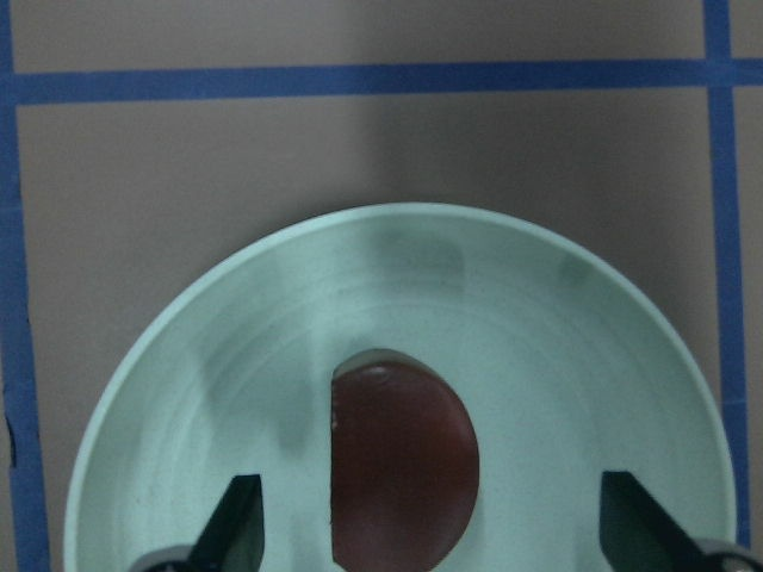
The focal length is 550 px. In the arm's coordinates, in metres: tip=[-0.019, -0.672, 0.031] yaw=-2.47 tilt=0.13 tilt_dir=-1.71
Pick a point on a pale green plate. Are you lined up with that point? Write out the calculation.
Pale green plate: at (574, 375)
Where the gripper would land: (427, 485)
Gap right in the image ~ 0.054 m
Gap up in the image ~ 0.026 m
Image right, in the arm's axes = (cos(yaw), sin(yaw)) = (cos(-2.47), sin(-2.47)) = (-0.783, -0.622)
Image up, in the arm's axes = (-sin(yaw), cos(yaw)) = (0.622, -0.783)
Move = gap right * image right + gap up * image up = 0.054 * (-0.783, -0.622) + 0.026 * (0.622, -0.783) = (-0.026, -0.054) m
Target = tip + move = (-0.019, -0.672) + (-0.026, -0.054) = (-0.045, -0.726) m
Length of the move = sqrt((-0.026)**2 + (-0.054)**2) = 0.060 m
Lined up (within 0.02 m)? 0.060 >= 0.02, so no
